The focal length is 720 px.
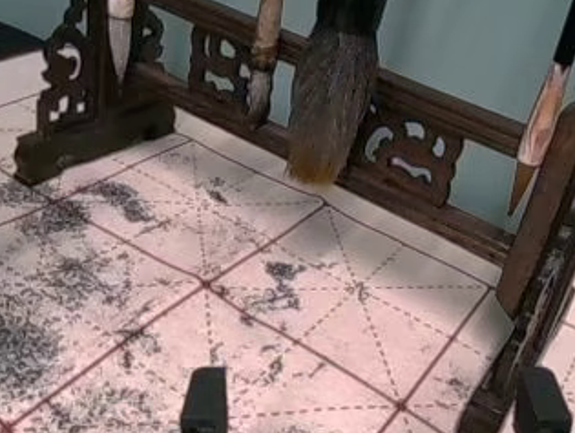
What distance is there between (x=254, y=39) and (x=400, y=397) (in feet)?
0.520

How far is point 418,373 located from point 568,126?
117 millimetres

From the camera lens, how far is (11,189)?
36.5 centimetres

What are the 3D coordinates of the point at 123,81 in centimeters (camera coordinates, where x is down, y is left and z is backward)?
(-6.8, 8.2, -36.3)

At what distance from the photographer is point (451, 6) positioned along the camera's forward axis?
36.6 centimetres

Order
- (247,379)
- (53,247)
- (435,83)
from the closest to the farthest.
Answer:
(247,379) → (53,247) → (435,83)

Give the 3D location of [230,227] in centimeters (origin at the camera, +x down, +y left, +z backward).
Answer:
(0.5, 2.8, -36.2)

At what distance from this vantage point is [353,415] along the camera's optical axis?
27.2 centimetres

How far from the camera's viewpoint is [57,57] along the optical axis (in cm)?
36.0

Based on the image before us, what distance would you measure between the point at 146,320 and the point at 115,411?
0.154 feet

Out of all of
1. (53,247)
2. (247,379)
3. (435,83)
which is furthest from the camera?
(435,83)

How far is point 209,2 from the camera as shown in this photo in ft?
1.097

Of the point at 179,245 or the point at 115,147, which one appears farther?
the point at 115,147

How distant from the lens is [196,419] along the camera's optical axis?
149mm

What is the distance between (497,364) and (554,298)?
0.032 m

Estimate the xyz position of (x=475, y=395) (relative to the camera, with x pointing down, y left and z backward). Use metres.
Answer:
(0.065, -0.069, -0.261)

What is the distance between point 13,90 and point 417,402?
12.41 inches

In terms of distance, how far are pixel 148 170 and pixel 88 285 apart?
0.099 metres

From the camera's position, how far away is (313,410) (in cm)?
27.3

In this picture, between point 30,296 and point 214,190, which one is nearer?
point 30,296

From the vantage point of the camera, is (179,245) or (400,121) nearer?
(400,121)

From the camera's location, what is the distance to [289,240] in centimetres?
35.9

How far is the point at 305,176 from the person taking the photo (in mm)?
295
